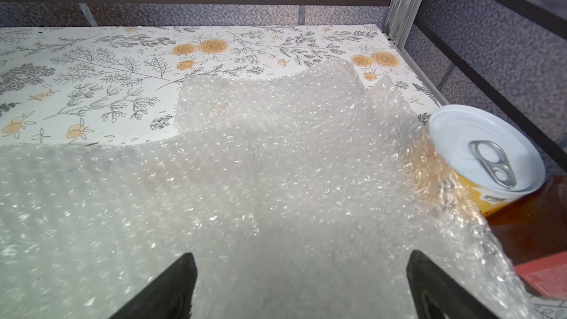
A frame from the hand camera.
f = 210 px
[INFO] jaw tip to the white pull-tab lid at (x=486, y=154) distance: 14.9 cm
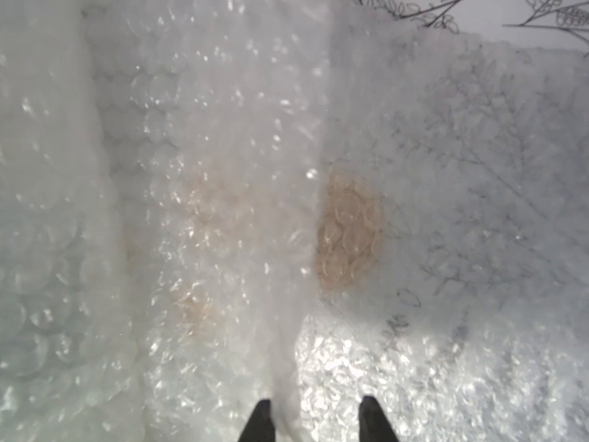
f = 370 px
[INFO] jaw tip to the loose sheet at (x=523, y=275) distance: 8.1 cm
